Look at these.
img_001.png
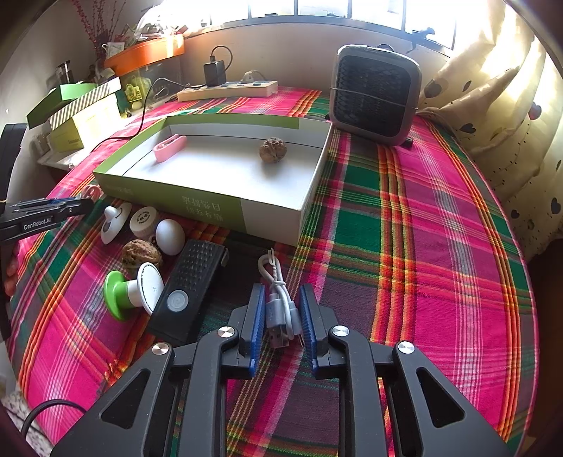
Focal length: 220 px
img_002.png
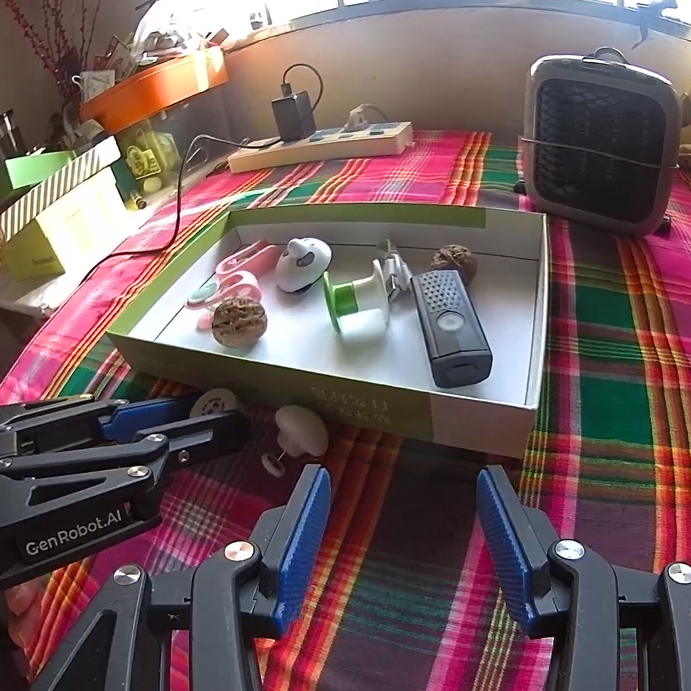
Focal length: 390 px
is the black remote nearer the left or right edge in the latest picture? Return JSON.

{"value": "right"}

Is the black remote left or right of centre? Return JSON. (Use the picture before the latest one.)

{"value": "left"}

